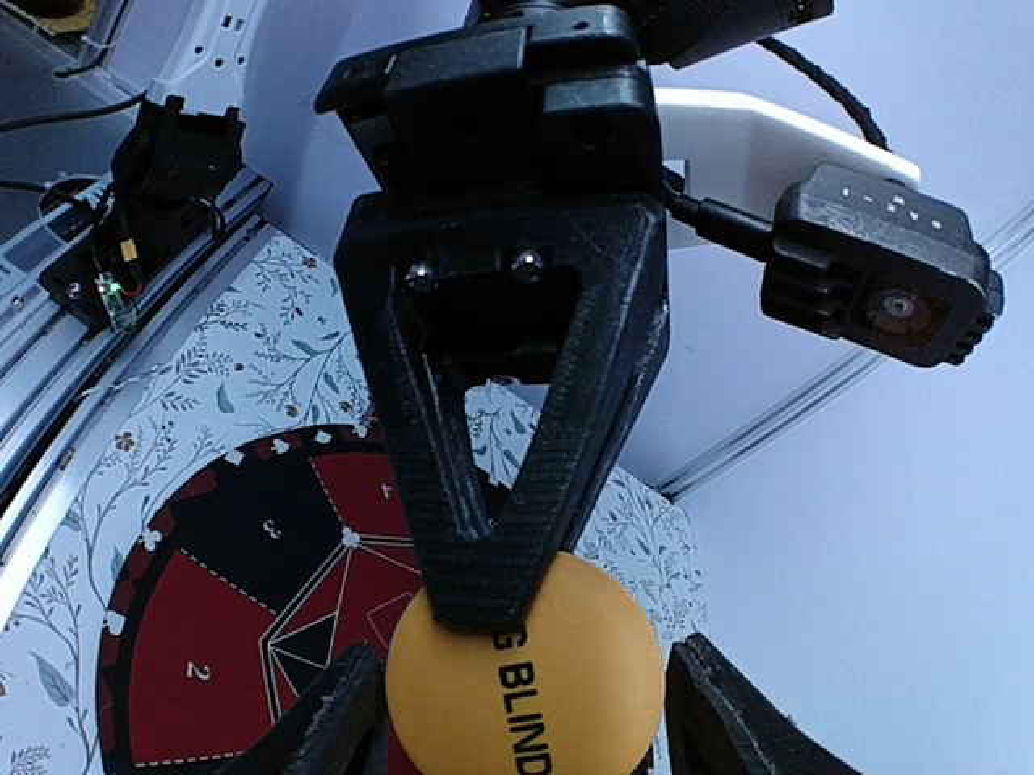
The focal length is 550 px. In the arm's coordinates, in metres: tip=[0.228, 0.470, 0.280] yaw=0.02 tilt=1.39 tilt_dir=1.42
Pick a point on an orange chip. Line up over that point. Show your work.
Orange chip: at (542, 719)
Going straight down, the gripper lands at: (527, 666)
Gap right in the image ≈ -0.005 m (measured in the arm's xy plane; from this camera angle, the point appears right of the landing spot)
Gap up in the image ≈ -0.013 m
Image right, in the arm's axes = (cos(yaw), sin(yaw)) = (cos(0.02), sin(0.02)) = (1.000, 0.020)
Image up, in the arm's axes = (-sin(yaw), cos(yaw)) = (-0.020, 1.000)
Move = gap right × image right + gap up × image up = -0.005 × (1.000, 0.020) + (-0.013) × (-0.020, 1.000) = (-0.005, -0.013) m
Goal = tip + move = (0.228, 0.470) + (-0.005, -0.013) = (0.223, 0.457) m
Length of the move = √((-0.005)² + (-0.013)²) = 0.014 m
Lined up before the move (within 0.02 m)? 0.014 < 0.02, so yes
